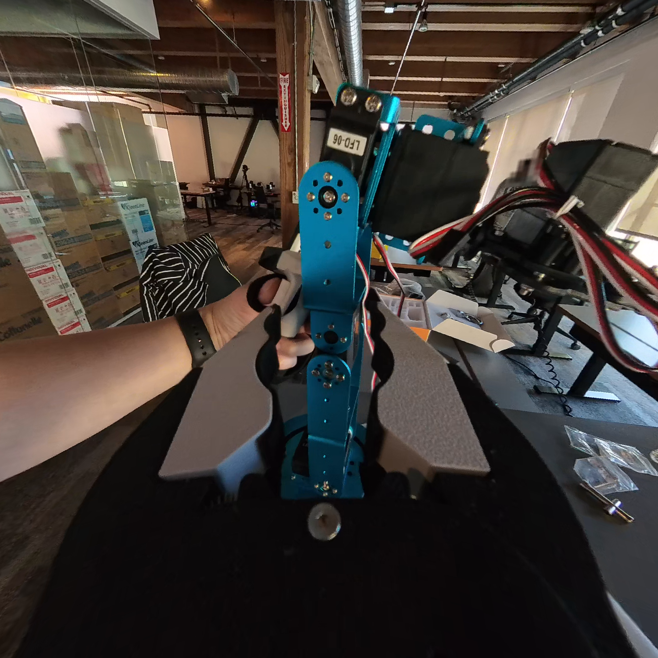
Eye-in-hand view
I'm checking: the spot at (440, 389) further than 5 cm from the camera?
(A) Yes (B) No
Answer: A
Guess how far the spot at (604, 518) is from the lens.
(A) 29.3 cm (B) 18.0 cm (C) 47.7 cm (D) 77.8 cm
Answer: A
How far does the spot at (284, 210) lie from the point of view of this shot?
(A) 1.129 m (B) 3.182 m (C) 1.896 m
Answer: B
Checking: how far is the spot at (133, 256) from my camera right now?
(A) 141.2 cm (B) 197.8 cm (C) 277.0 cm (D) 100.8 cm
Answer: C
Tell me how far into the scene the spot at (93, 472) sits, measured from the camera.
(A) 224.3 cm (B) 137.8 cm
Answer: B
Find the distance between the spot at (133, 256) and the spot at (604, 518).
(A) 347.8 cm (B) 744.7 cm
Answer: A
